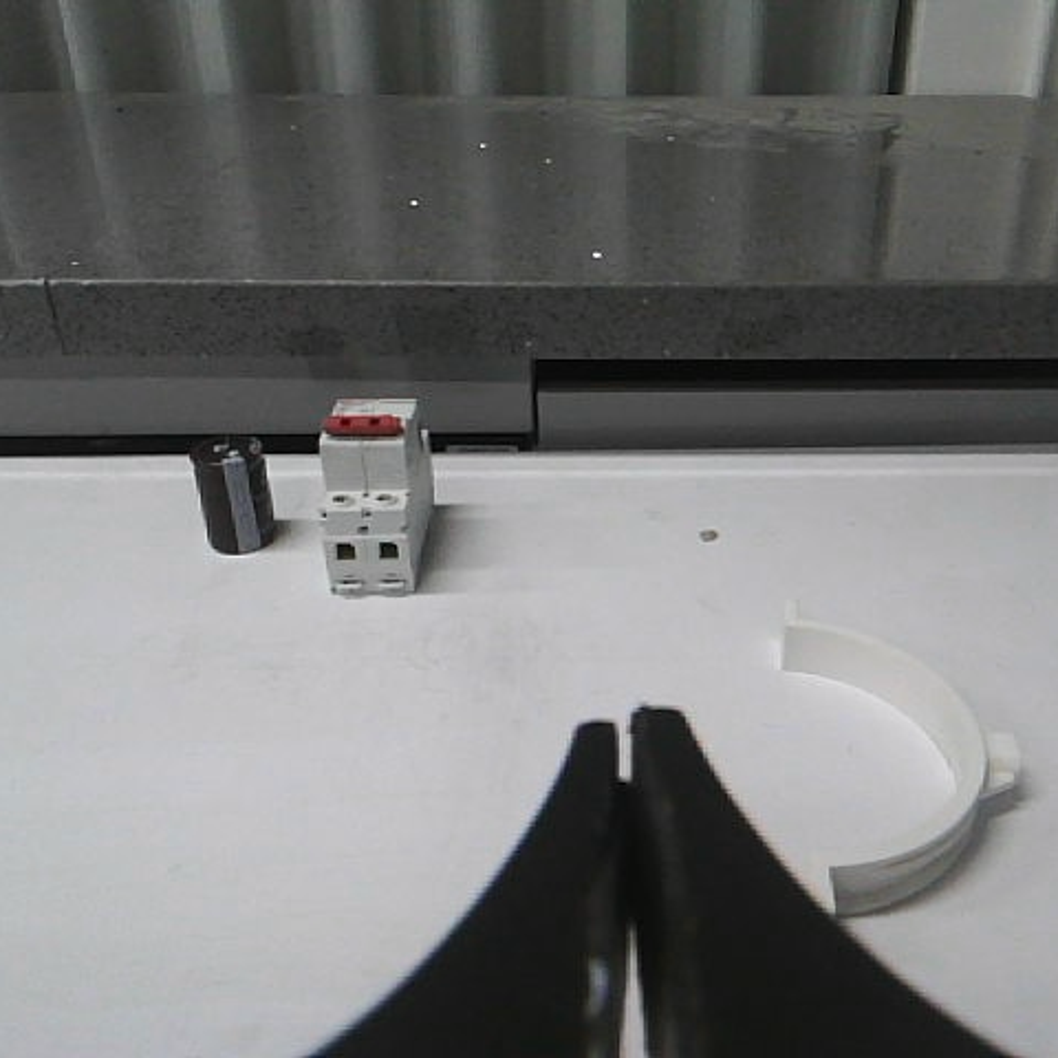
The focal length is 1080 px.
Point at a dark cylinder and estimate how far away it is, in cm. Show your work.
Pixel: (232, 497)
Edge pixels: (222, 438), (248, 554)
Apparent size = sqrt((248 - 222)^2 + (554 - 438)^2) = 119 px
True size: about 5.3 cm
Distance = focal length * true size / apparent size = 1080 * 5.3 / 119 = 48.1 cm
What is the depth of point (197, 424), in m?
0.574
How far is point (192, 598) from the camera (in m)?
0.462
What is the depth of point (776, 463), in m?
0.568
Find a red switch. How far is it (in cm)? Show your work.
Pixel: (373, 499)
Edge pixels: (374, 400), (380, 594)
Apparent size = sqrt((380 - 374)^2 + (594 - 400)^2) = 194 px
True size: about 8.2 cm
Distance = focal length * true size / apparent size = 1080 * 8.2 / 194 = 45.6 cm
